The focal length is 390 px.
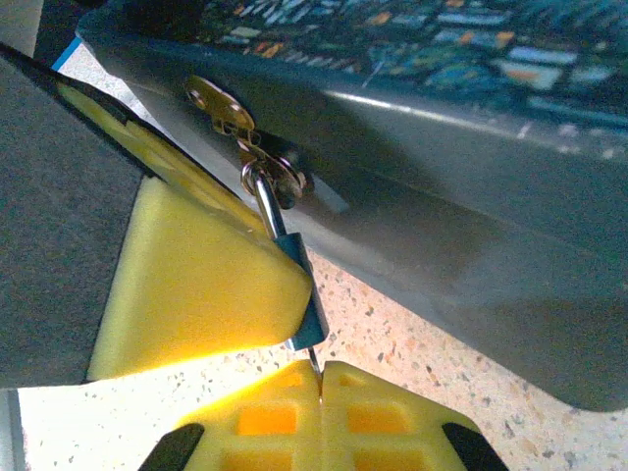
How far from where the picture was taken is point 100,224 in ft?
0.200

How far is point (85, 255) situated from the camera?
6.1 cm

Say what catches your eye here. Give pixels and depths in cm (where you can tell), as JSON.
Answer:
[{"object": "padlock", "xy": [315, 328], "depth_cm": 8.4}, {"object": "key", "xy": [315, 361]}, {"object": "night-sky box", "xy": [412, 186]}]

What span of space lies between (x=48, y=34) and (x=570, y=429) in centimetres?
66.8

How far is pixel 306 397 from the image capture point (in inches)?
2.85

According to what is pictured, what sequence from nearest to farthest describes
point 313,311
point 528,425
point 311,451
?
point 311,451, point 313,311, point 528,425

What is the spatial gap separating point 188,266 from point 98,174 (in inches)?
0.80

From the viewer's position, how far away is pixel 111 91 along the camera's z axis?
35.9 centimetres

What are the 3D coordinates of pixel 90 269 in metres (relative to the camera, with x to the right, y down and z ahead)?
(-0.036, 0.005, 0.062)

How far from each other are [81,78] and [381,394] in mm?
478

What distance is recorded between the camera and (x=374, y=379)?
3.14 inches

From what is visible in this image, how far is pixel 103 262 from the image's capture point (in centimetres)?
6.2

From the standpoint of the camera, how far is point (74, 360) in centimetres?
6.3

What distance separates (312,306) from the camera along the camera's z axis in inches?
3.32

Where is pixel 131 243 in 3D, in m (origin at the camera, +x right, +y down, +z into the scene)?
(-0.030, 0.001, 0.062)

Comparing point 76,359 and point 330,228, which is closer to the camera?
point 76,359

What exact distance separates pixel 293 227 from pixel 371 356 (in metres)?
0.055

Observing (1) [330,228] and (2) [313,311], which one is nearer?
(2) [313,311]
